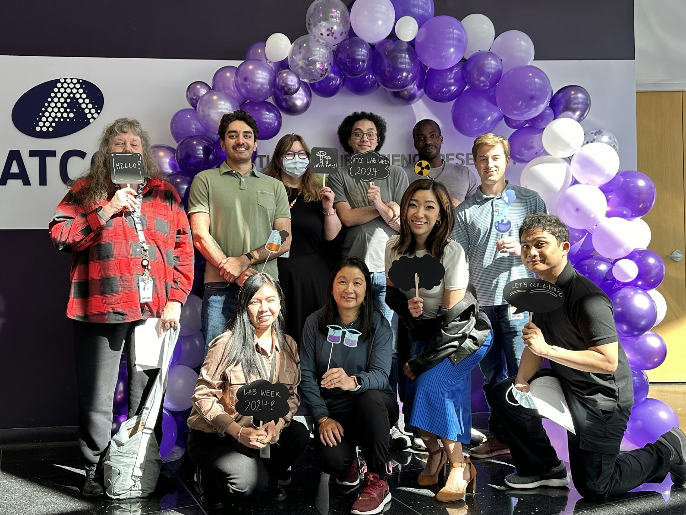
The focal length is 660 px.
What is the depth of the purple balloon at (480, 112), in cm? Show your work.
Edge pixels: (451, 114), (503, 114)
Physical size ≈ 29.3 cm
Apparent size = 503 - 451 = 52 px
Distance = focal length × physical size / apparent size = 660 × 29.3 / 52 = 371.9 cm
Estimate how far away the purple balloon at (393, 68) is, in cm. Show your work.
Edge pixels: (395, 38), (395, 91)
Physical size ≈ 28.5 cm
Apparent size = 91 - 38 = 53 px
Distance = focal length × physical size / apparent size = 660 × 28.5 / 53 = 354.9 cm
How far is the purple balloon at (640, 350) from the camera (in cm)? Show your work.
Edge pixels: (626, 356), (666, 345)
Physical size ≈ 21.3 cm
Apparent size = √((666 - 626)² + (356 - 345)²) = 41 px
Distance = focal length × physical size / apparent size = 660 × 21.3 / 41 = 342.9 cm
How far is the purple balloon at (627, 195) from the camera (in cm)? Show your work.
Edge pixels: (600, 188), (655, 188)
Physical size ≈ 29.6 cm
Apparent size = 655 - 600 = 55 px
Distance = focal length × physical size / apparent size = 660 × 29.6 / 55 = 355.2 cm
